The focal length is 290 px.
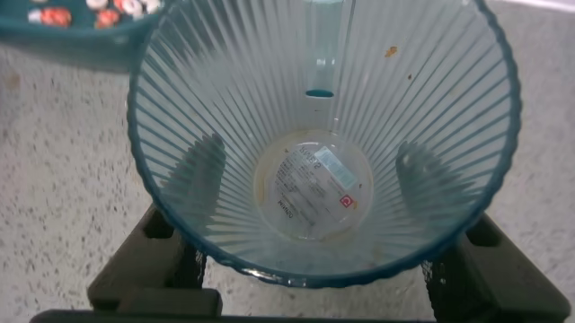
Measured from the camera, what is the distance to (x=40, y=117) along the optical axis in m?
0.220

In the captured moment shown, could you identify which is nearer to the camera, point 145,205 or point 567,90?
point 145,205

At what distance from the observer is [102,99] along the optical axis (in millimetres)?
231

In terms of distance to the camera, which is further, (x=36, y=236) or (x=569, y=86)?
(x=569, y=86)

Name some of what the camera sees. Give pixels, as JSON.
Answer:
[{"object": "cup", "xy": [314, 107]}]

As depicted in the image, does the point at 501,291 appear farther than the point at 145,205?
No

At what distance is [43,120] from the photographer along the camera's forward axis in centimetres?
21.9

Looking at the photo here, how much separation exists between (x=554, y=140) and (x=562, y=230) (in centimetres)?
8.5

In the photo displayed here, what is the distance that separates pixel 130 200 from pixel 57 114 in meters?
0.093

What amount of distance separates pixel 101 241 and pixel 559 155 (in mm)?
383

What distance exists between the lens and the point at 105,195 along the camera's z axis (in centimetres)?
20.6

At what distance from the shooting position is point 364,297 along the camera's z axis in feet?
0.662

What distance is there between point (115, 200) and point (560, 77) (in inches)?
16.86

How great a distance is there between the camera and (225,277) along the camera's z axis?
19.6cm

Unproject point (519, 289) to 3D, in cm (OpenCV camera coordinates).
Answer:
(5.4, 2.9, 6.7)

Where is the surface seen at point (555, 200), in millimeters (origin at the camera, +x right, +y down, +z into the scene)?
(230, 30, 245)

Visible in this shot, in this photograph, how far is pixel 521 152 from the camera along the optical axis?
0.259m

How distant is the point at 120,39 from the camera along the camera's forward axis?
0.563 ft
